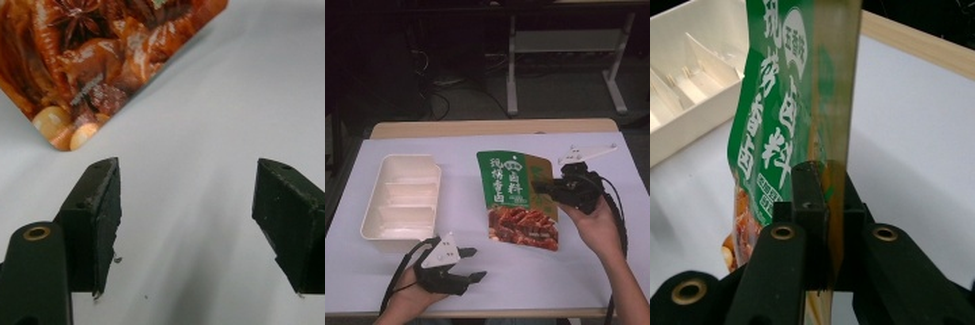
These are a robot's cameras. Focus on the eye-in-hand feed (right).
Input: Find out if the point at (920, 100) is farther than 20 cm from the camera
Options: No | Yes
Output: Yes
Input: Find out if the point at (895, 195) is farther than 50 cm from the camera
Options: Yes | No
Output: No
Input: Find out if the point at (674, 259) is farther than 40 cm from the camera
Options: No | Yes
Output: No
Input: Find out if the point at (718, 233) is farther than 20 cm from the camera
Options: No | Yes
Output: Yes
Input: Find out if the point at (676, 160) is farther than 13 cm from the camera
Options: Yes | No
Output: Yes
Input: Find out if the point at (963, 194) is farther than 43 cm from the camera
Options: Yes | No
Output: No
